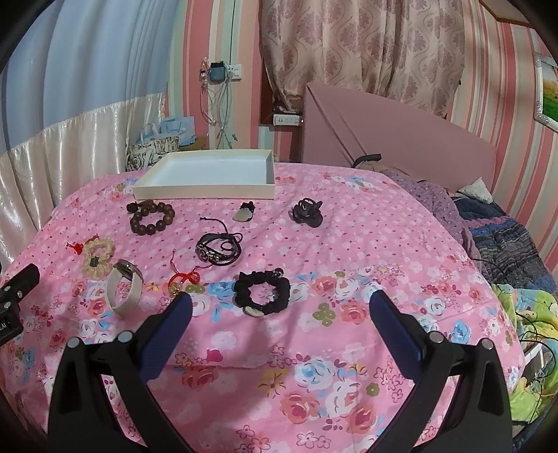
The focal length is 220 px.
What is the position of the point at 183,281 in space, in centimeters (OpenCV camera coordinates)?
(-12.8, 7.0, 26.0)

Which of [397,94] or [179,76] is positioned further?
[397,94]

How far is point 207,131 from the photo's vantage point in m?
1.109

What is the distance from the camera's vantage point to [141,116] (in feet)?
2.700

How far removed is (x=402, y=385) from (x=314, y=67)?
1285 millimetres

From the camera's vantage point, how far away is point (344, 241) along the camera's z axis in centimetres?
34.6

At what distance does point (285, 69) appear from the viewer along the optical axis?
0.912 m

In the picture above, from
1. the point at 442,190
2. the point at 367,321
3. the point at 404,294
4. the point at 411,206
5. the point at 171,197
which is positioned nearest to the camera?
the point at 367,321

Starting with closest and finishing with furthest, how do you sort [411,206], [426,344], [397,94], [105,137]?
[426,344] → [411,206] → [105,137] → [397,94]

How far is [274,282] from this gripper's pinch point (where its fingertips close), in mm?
140

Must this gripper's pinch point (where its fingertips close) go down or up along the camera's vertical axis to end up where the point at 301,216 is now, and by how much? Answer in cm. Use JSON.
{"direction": "up", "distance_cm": 5.7}

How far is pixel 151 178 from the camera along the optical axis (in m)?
0.490

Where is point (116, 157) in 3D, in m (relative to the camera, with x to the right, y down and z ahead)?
(-0.591, -0.257, 0.580)

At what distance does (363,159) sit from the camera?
1.122 m

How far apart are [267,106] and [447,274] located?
114.4 cm

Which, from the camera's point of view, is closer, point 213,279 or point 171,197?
point 213,279

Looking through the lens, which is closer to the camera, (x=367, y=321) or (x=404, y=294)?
(x=367, y=321)

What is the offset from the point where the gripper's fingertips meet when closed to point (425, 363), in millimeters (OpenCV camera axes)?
(51, 12, -77)

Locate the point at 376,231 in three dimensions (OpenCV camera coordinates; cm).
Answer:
(18.1, 0.5, 37.2)

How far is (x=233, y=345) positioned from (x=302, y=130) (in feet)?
3.607

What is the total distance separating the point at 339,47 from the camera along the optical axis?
2.753 ft

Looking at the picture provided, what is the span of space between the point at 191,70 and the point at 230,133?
458 millimetres

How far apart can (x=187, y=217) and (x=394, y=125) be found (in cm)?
126.7

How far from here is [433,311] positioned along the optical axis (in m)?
0.230

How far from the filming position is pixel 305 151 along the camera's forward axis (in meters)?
1.094

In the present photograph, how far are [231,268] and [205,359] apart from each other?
0.133 meters

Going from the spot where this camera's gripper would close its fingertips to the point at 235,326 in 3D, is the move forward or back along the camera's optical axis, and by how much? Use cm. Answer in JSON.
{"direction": "forward", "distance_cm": 8.7}
